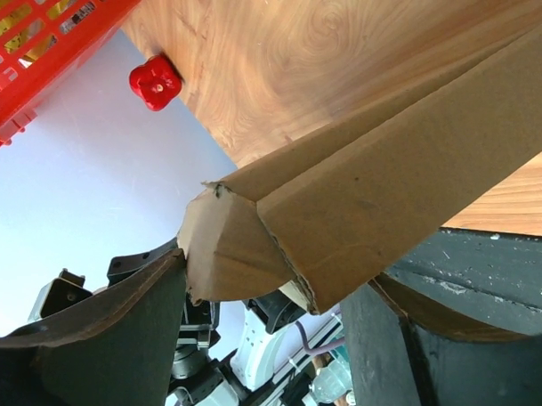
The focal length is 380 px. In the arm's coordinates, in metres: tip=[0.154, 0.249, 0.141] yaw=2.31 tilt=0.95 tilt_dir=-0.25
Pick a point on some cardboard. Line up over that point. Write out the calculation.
Cardboard: pixel (314, 217)
Spot straight below the gripper: (472, 60)
Error right in the image ≈ 0.011 m (measured in the arm's xy plane; from this camera angle, the point appears left of the landing spot)
Error up in the image ≈ 0.052 m (measured in the arm's xy plane; from this camera angle, the point appears below the landing spot)
Image right, in the arm's axes = (cos(yaw), sin(yaw)) = (cos(2.31), sin(2.31)) = (-0.674, 0.739)
Image up, in the arm's axes = (-sin(yaw), cos(yaw)) = (-0.739, -0.674)
Move = error right × image right + error up × image up = 0.011 × (-0.674, 0.739) + 0.052 × (-0.739, -0.674) = (-0.046, -0.027) m
New position = tip + move = (0.154, 0.249) + (-0.046, -0.027) = (0.108, 0.222) m
Length of the move = √((-0.046)² + (-0.027)²) = 0.053 m
Lined up to begin with (within 0.02 m)? 0.053 ≥ 0.02, so no
